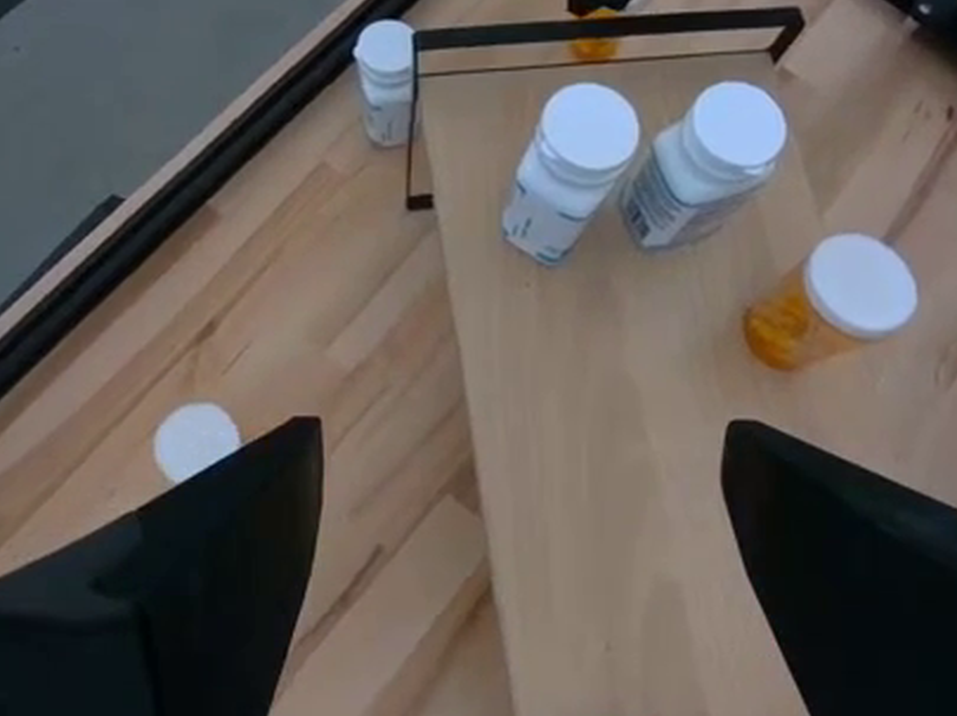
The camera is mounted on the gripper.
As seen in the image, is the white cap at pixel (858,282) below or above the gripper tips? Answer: Above
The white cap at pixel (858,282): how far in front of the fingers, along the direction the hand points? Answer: Approximately 19.7 cm
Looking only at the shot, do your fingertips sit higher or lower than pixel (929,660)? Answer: Higher
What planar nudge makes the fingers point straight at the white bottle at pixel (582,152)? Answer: 3.3 cm to the right, 1.8 cm up
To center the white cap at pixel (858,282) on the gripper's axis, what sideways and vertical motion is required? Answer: 14.5 cm to the right, 3.1 cm down
